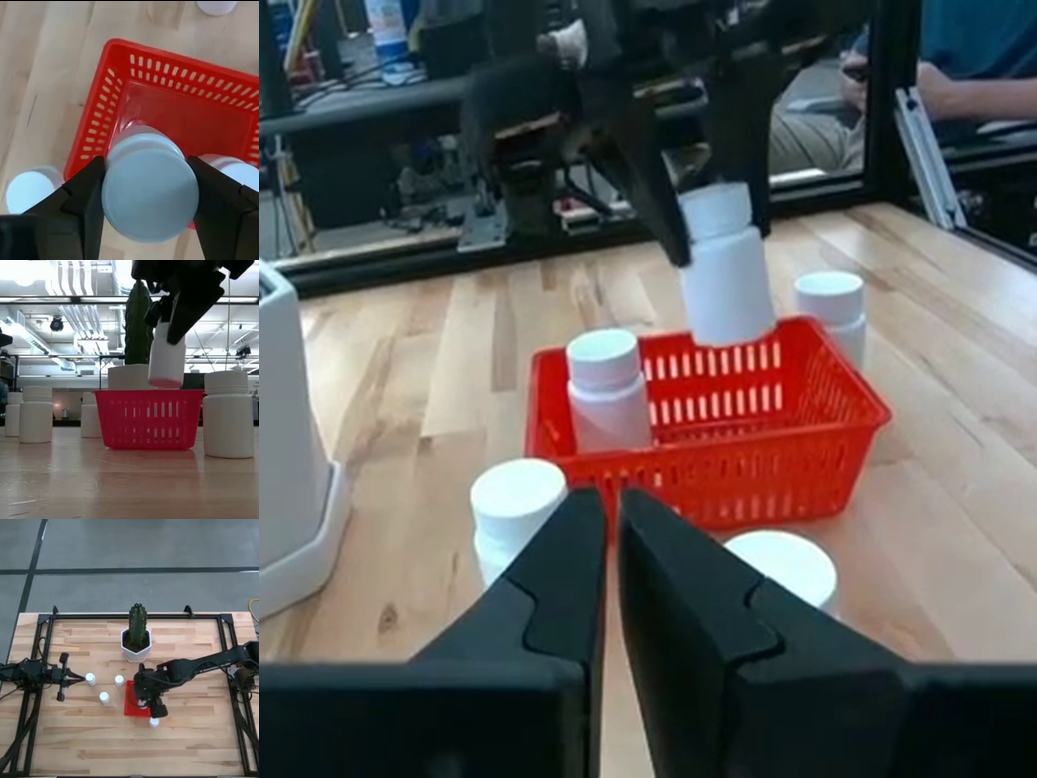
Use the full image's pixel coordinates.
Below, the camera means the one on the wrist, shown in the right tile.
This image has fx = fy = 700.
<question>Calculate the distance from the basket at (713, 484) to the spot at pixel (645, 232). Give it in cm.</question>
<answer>48.3 centimeters</answer>
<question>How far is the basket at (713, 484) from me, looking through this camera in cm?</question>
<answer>32.4 centimeters</answer>
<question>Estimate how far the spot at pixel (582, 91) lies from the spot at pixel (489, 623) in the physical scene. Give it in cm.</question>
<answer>27.3 centimeters</answer>
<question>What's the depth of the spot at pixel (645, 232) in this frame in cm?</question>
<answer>75.7 centimeters</answer>
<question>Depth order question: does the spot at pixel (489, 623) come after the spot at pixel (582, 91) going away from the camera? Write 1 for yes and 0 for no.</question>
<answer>0</answer>
